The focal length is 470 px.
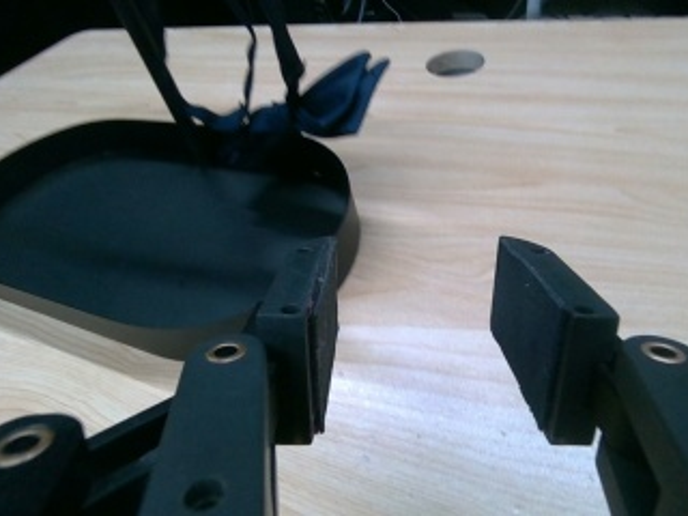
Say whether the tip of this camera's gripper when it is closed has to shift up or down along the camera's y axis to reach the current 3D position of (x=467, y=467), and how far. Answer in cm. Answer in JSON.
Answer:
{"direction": "down", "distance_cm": 7.1}

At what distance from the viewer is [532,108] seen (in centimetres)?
32.5

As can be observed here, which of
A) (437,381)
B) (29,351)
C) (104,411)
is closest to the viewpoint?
(437,381)

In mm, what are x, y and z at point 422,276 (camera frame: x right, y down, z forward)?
(41, 10, 242)

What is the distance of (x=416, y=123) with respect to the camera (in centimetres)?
34.1

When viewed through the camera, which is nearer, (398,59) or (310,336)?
(310,336)

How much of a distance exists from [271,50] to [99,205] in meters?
0.24

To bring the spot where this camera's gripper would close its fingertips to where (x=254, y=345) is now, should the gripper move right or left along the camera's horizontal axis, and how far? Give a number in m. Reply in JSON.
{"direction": "left", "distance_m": 0.031}

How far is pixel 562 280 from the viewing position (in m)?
0.08

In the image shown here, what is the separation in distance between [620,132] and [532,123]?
0.182ft

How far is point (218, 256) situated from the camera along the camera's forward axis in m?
0.28

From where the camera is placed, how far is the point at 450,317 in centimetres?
22.1

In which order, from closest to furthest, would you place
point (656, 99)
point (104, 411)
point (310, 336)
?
point (310, 336) → point (104, 411) → point (656, 99)

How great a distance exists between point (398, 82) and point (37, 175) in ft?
0.98

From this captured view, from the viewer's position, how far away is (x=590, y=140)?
0.29 meters

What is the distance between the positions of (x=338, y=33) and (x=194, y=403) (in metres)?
0.49

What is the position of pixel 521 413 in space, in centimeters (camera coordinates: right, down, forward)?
(7.2, 6.3, 18.3)

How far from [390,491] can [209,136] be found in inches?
10.30

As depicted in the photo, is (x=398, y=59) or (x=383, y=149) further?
(x=398, y=59)

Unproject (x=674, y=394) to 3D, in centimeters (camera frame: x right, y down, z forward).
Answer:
(4.3, 1.8, 5.7)

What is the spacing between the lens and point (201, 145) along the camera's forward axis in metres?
0.34

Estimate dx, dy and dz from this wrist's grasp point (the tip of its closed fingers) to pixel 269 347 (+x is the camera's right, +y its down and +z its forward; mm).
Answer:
(-29, 6, -35)

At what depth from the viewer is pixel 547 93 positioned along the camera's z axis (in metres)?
0.33

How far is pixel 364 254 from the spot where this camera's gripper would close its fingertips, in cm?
15.0

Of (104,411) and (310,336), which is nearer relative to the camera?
(310,336)

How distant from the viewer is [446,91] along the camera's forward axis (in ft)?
1.20

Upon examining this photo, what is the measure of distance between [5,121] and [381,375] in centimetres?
49.7
